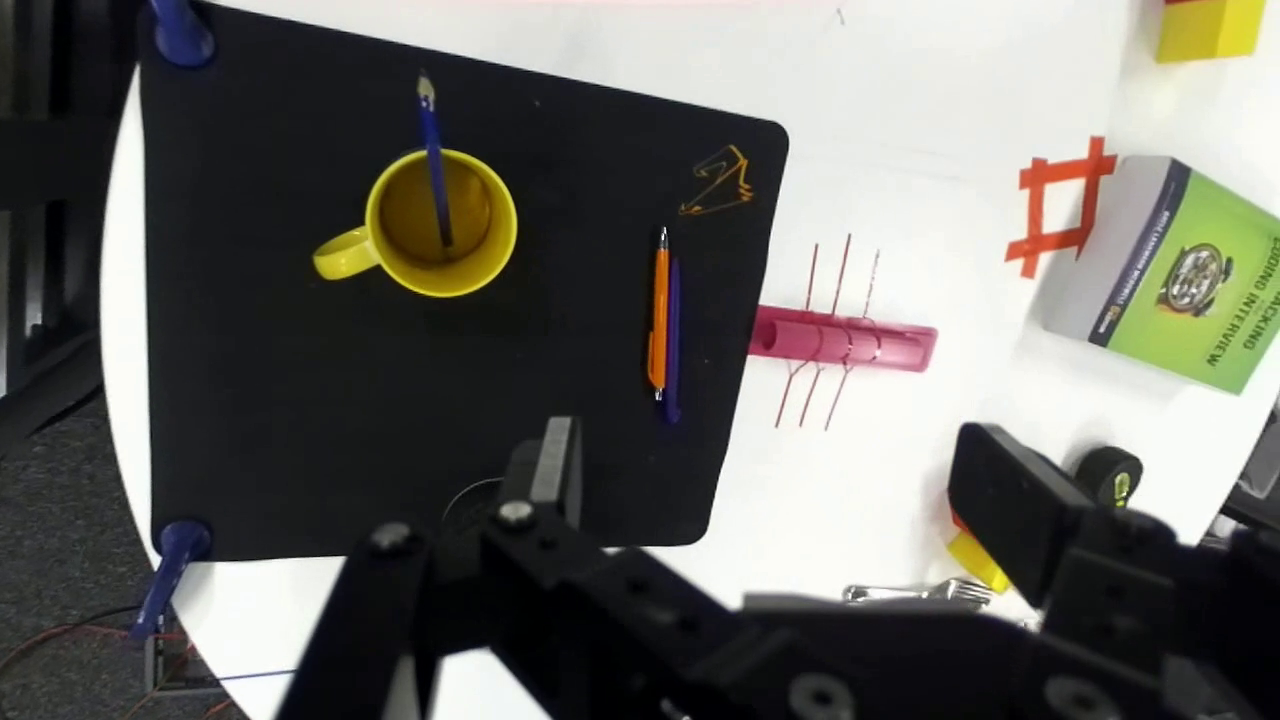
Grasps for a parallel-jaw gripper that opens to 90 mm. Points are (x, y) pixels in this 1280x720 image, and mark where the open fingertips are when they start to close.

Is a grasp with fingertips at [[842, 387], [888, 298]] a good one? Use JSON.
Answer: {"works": true}

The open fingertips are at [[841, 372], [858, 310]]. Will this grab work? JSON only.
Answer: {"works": true}

